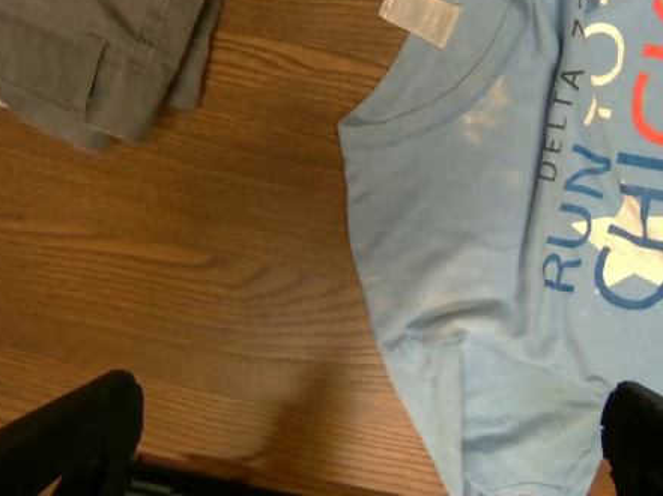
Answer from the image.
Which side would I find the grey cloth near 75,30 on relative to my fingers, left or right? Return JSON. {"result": "left"}
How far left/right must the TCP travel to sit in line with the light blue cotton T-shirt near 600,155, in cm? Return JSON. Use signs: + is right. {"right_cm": 15.4}
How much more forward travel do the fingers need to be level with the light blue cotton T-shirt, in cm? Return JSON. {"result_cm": 25.1}
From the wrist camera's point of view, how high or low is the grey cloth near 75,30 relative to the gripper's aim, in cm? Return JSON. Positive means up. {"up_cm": 5.2}
